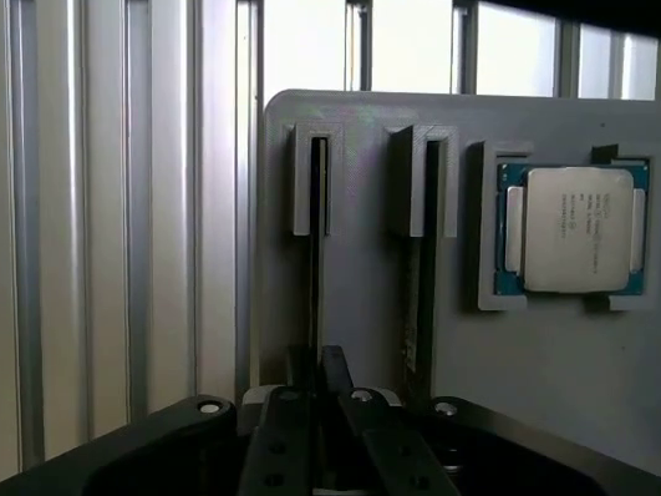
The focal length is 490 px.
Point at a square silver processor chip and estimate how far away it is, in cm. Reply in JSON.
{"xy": [578, 232], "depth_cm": 16.4}
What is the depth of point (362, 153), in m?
0.174
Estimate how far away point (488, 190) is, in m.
0.164
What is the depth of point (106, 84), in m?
0.175
